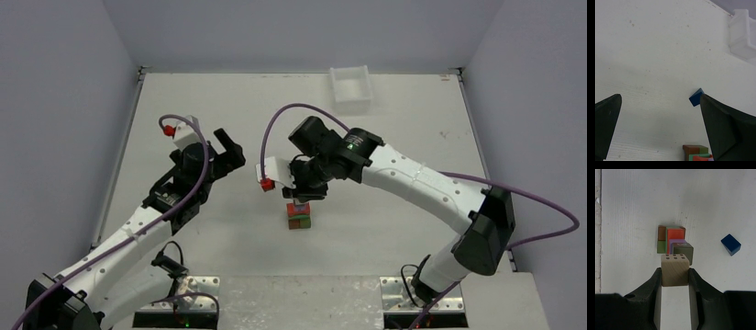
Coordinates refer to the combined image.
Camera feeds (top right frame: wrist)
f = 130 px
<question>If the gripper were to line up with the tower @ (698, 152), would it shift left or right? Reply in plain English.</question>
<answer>Compared with the jaws, the tower @ (698, 152) is off to the right.</answer>
